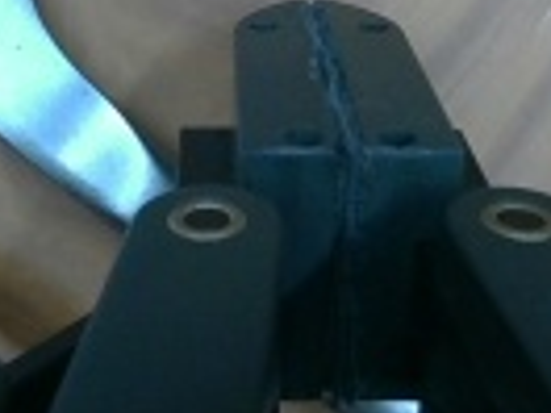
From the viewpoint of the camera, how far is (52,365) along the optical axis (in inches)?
2.78

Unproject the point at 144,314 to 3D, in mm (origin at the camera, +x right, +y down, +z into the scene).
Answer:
(-9, 8, 65)

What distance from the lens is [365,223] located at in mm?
81

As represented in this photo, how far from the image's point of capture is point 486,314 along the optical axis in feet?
0.225

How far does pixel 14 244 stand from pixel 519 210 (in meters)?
0.061

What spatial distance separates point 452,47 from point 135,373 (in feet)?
0.228

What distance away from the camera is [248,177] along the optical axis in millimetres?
80

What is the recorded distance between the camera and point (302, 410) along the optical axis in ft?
0.357

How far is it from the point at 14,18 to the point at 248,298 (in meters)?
0.058

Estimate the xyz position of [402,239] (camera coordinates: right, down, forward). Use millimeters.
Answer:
(11, 3, 82)

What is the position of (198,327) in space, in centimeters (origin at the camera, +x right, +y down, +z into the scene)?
(-0.5, 0.8, 6.4)

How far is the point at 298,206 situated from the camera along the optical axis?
8.1 cm

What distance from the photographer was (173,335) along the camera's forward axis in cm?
6.3

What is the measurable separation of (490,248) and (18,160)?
2.40 inches

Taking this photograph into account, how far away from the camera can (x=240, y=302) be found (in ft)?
0.217

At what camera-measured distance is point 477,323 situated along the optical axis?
0.231 ft

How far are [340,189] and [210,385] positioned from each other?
0.027 meters

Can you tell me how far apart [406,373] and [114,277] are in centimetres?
3.2
